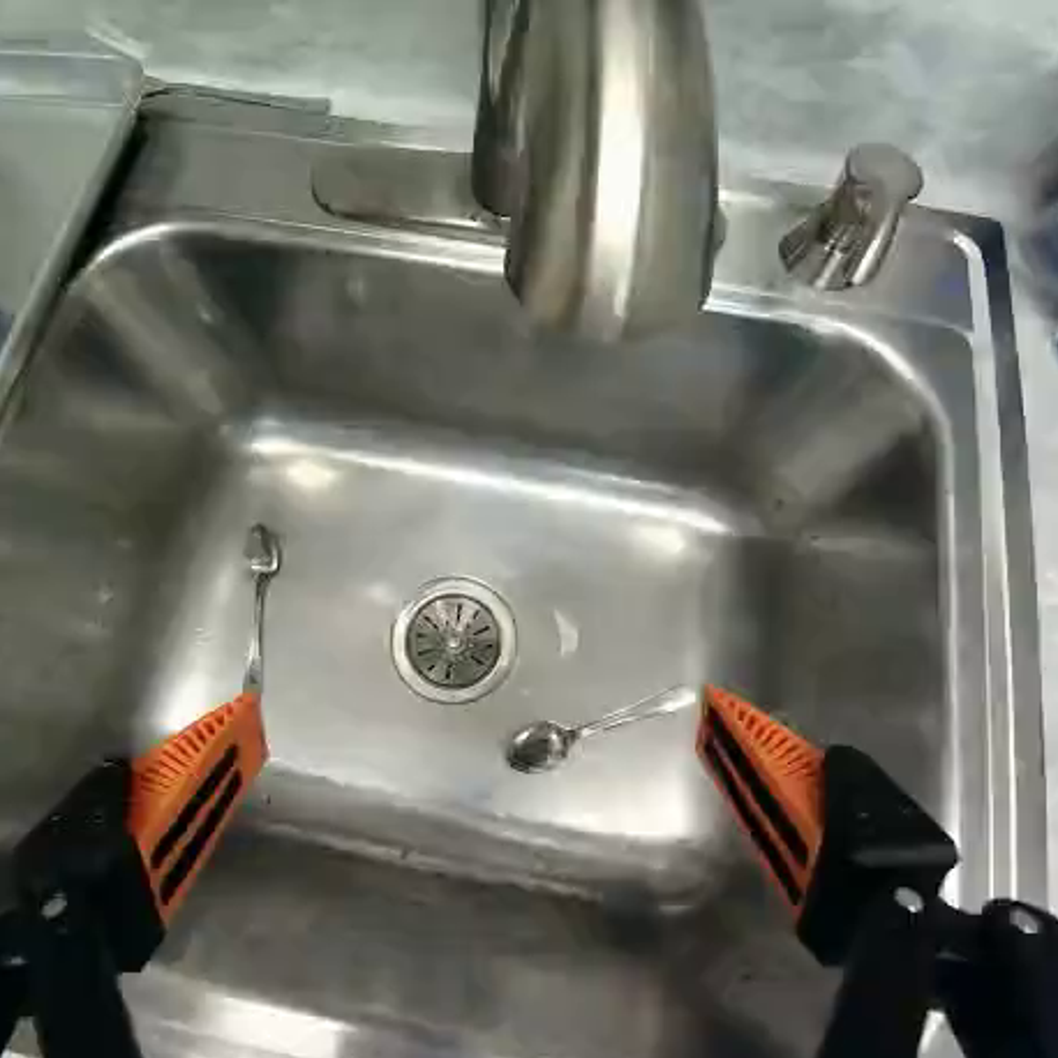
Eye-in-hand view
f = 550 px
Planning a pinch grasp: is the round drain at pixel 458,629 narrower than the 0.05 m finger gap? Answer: No.
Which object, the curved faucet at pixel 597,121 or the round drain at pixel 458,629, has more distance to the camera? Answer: In this photo, of the curved faucet at pixel 597,121 and the round drain at pixel 458,629, the more distant one is the round drain.
